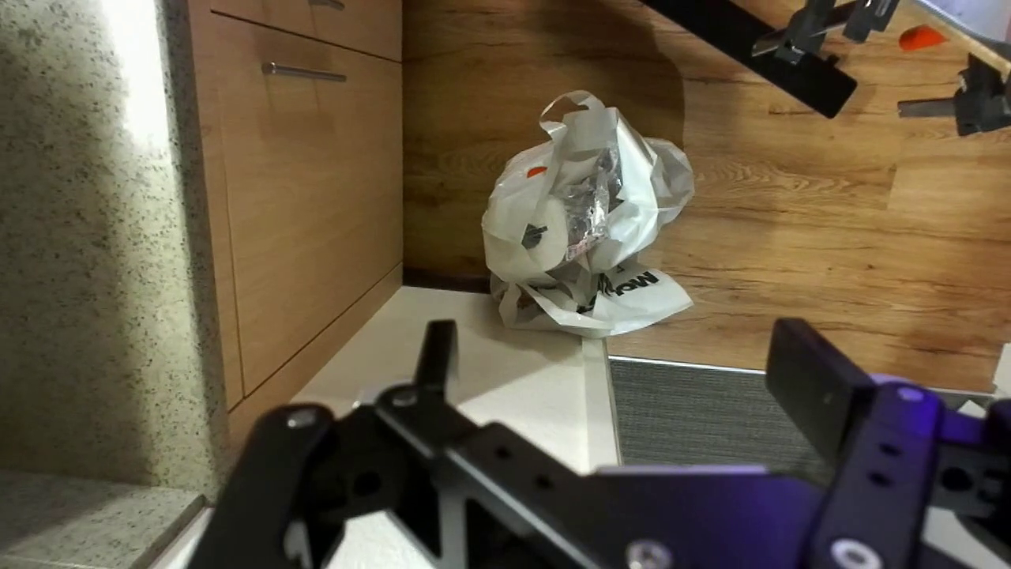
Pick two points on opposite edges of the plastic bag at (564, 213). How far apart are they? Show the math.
Physical size ≈ 37.6 cm
Edge pixels: (486, 211), (675, 216)
Apparent size = √((675 − 486)² + (216 − 211)²) = 189 px
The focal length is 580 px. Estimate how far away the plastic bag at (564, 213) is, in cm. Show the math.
Depth = focal length × physical size / apparent size = 580 × 37.6 / 189 = 115.4 cm
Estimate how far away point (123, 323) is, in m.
0.542
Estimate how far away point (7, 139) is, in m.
0.499
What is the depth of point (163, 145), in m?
0.494
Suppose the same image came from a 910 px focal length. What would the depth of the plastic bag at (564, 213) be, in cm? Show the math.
Depth = focal length × physical size / apparent size = 910 × 37.6 / 189 = 181.0 cm
